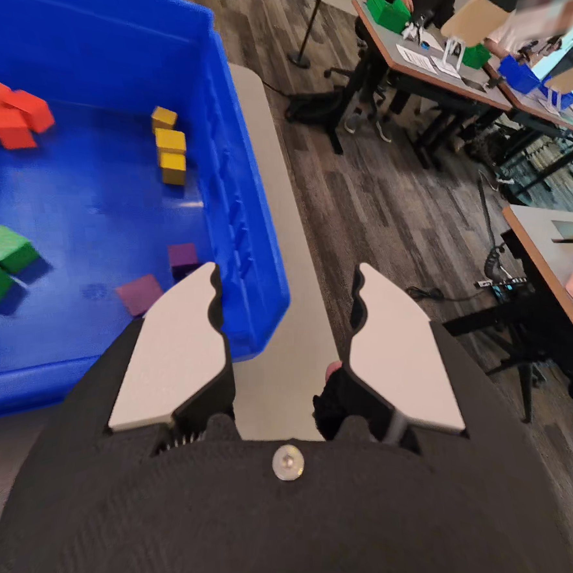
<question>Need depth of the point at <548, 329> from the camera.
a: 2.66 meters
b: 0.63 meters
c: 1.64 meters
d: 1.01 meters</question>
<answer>d</answer>
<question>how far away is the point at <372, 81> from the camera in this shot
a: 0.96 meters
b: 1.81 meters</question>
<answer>b</answer>
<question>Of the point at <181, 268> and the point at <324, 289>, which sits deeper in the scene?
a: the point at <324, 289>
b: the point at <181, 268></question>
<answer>a</answer>
